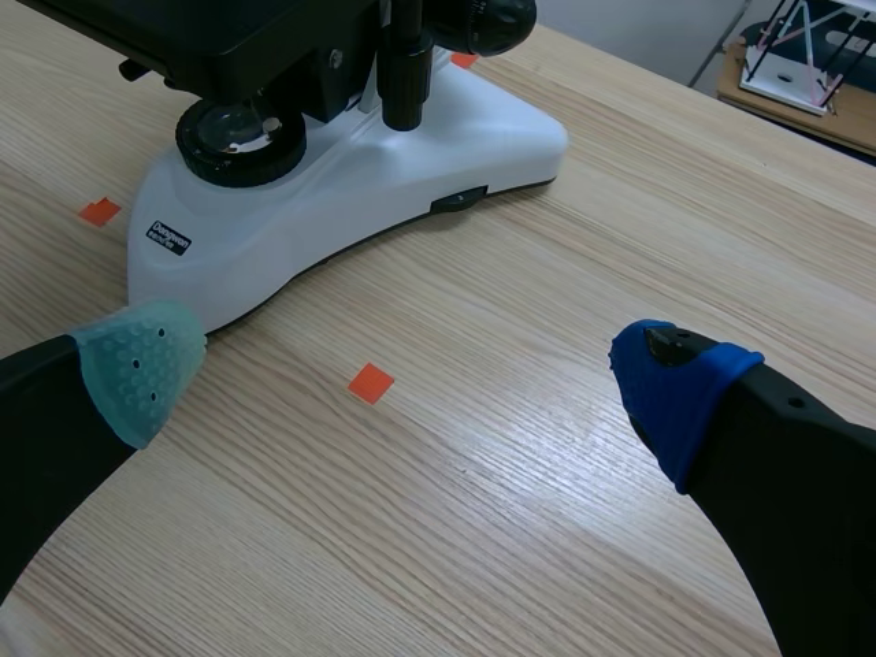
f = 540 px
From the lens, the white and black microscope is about 0.30 m away.
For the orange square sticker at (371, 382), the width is 0.02 m.
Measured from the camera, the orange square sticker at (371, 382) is 0.30 m away.
